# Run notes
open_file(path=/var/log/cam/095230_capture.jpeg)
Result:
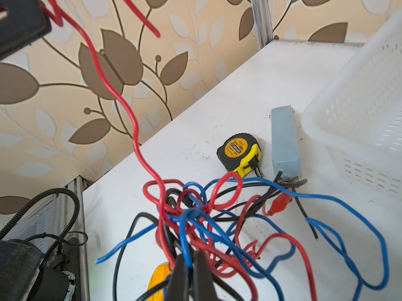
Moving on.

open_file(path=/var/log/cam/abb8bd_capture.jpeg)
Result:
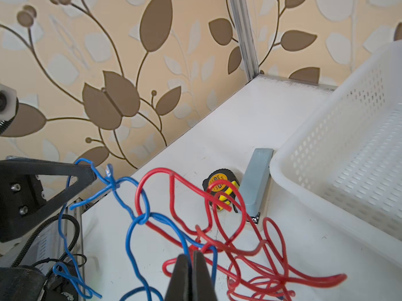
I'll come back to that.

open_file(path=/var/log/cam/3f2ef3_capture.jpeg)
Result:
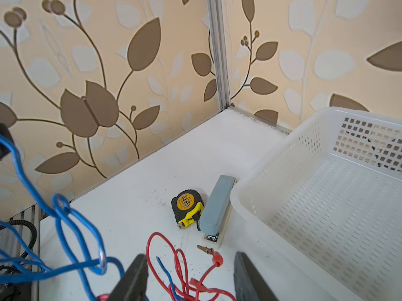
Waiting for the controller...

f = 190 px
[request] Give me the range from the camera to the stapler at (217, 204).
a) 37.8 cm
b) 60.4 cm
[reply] a)
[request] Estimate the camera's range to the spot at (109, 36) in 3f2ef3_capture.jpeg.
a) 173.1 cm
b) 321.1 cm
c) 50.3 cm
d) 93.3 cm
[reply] c)
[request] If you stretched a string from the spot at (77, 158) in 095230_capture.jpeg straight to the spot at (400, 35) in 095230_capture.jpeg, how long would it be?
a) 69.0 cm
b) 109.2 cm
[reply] a)
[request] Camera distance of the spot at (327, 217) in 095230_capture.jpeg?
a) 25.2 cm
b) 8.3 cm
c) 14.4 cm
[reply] a)
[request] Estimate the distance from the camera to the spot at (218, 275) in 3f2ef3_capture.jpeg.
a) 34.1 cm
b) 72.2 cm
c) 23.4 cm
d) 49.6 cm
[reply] a)
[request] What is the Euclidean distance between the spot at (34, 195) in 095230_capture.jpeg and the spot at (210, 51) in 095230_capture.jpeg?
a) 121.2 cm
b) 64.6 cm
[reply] b)
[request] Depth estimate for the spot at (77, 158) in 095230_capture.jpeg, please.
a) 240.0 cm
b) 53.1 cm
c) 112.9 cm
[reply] b)
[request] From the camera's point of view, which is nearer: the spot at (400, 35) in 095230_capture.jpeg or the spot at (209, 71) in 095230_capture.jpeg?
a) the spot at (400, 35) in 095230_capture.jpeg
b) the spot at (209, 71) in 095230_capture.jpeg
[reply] a)
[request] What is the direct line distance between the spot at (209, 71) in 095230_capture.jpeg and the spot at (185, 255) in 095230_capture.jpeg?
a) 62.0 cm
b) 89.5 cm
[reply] a)
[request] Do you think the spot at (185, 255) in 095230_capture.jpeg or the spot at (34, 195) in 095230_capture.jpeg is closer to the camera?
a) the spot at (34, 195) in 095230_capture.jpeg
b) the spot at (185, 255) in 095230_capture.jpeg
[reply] b)
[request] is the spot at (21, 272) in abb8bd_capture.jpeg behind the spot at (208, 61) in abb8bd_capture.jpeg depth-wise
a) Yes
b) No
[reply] b)
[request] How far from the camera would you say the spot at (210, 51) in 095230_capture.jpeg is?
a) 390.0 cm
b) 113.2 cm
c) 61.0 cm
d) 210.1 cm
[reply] c)
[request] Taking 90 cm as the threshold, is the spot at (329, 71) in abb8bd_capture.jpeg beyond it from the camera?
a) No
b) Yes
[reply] a)
